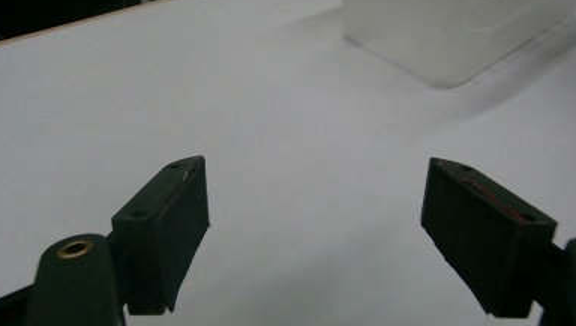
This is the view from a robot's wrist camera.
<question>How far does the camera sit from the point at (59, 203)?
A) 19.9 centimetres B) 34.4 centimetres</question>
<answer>A</answer>
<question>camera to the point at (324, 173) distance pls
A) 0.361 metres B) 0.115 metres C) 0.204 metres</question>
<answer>C</answer>
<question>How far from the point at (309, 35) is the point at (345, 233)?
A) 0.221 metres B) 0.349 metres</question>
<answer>A</answer>
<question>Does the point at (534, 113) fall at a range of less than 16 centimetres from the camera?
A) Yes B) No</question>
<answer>B</answer>
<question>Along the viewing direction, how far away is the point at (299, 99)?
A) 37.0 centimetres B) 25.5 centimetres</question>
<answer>B</answer>
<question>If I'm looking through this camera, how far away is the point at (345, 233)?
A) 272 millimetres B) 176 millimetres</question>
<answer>B</answer>
